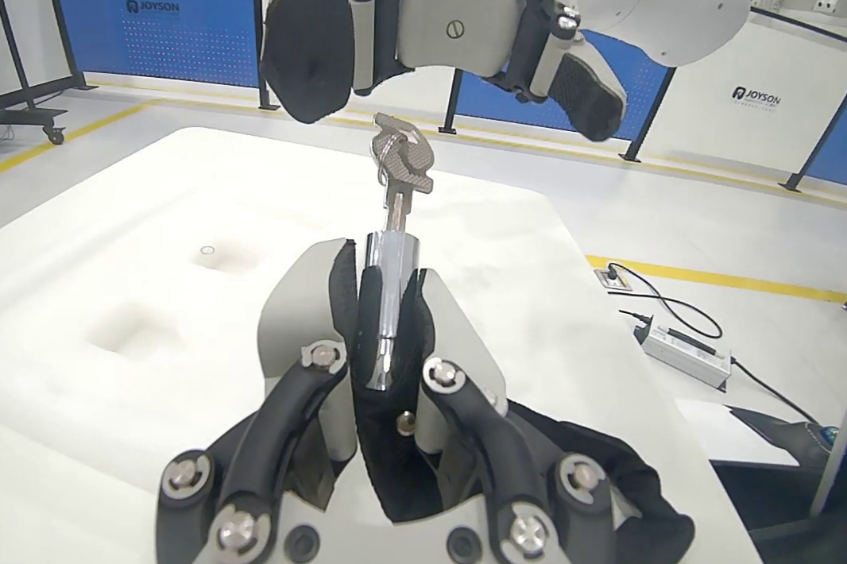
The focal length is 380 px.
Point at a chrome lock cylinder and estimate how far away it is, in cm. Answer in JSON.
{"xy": [384, 306], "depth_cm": 11.5}
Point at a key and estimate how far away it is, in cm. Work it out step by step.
Pixel: (402, 164)
Edge pixels: (377, 174), (432, 164)
Span in the image = sqrt((432 - 377)^2 + (174 - 164)^2) = 56 px
Real span ≈ 2.0 cm
Distance from the camera = focal length * real span / span in the image = 380 * 2.0 / 56 = 13.6 cm
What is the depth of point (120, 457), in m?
0.17
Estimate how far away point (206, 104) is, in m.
2.94
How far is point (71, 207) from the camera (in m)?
0.37
